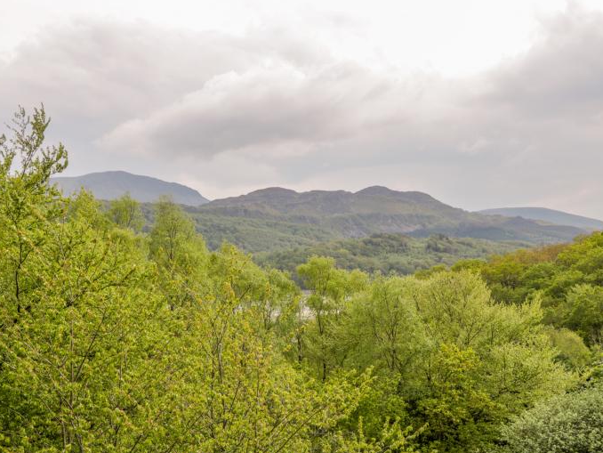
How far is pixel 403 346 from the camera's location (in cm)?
2921

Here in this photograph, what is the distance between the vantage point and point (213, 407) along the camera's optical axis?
11715mm

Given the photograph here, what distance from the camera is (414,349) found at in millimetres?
28511

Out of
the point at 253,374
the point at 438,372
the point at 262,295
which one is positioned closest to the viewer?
the point at 253,374

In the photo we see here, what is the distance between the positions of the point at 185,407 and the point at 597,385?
76.1 feet

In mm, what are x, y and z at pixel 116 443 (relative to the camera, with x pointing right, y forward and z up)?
(-5240, 10395, -6143)

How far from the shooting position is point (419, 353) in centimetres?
2888

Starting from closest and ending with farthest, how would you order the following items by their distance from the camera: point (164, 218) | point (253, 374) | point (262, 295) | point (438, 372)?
point (253, 374) < point (438, 372) < point (262, 295) < point (164, 218)

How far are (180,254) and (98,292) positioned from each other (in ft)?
120

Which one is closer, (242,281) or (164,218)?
(242,281)

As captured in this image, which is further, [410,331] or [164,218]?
[164,218]

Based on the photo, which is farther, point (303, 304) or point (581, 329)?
point (581, 329)

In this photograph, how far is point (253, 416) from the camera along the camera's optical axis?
1178cm

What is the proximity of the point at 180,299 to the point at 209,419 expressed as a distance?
7657mm

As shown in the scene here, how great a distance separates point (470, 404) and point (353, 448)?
17.4 meters

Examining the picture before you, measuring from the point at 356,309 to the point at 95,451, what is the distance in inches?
962

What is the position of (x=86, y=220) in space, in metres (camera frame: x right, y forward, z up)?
(-12.68, 21.82, 0.35)

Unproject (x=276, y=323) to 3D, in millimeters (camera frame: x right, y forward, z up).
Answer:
(-2727, 39873, -10497)

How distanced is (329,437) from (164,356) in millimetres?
9689

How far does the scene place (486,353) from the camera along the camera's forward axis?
3046 cm

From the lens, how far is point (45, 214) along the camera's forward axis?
44.1 feet

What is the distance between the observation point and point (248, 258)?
54.8ft

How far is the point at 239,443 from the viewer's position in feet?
36.0
